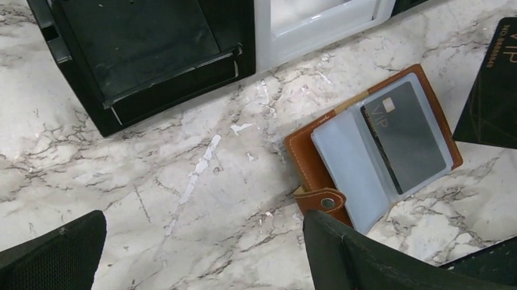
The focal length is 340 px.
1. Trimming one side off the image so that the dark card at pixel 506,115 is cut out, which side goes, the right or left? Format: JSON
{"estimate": "right"}
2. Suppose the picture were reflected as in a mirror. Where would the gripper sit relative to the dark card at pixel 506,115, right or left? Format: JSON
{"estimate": "right"}
